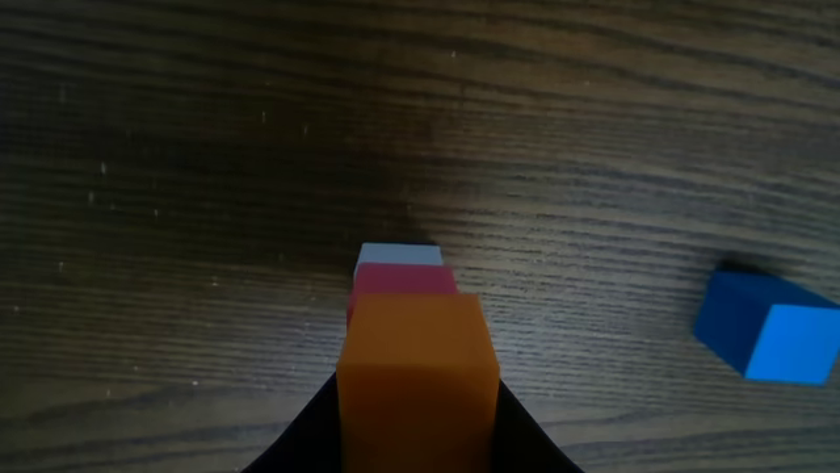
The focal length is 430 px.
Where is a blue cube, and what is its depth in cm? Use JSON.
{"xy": [768, 323], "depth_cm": 12.5}
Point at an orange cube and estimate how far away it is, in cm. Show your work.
Position in the image: (418, 365)
Endpoints: (337, 383), (498, 383)
Apparent size = 498 - 337 = 161 px
Real size ≈ 2.8 cm
Depth = focal length · real size / apparent size = 430 · 2.8 / 161 = 7.5 cm
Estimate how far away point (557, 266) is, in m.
0.146
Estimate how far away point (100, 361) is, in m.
0.153
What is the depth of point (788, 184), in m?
0.139
